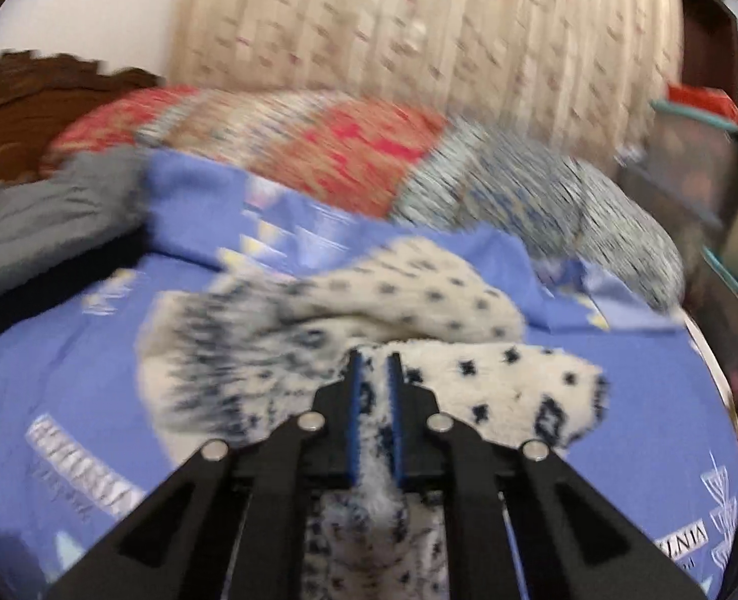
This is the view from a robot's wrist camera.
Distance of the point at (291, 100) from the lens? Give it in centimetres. Depth: 57.8 centimetres.
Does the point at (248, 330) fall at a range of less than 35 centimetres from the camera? yes
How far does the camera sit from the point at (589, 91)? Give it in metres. 0.744 metres from the camera.
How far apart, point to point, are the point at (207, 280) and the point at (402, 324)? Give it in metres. Around 0.333 metres, point to point.
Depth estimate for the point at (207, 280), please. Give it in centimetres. Roughly 41.2 centimetres from the viewpoint.
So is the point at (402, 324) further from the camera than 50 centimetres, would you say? no
